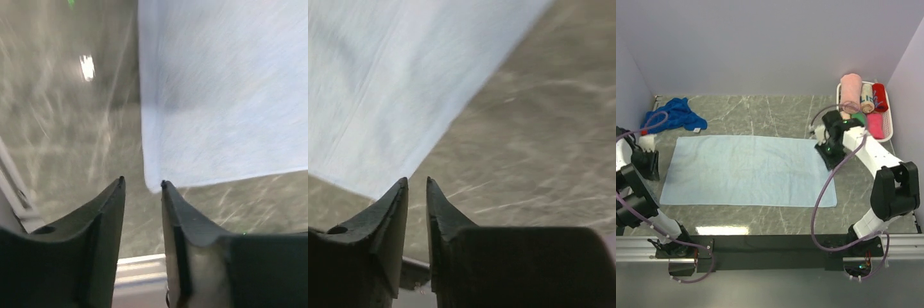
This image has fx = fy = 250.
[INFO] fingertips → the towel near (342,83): 4.5in
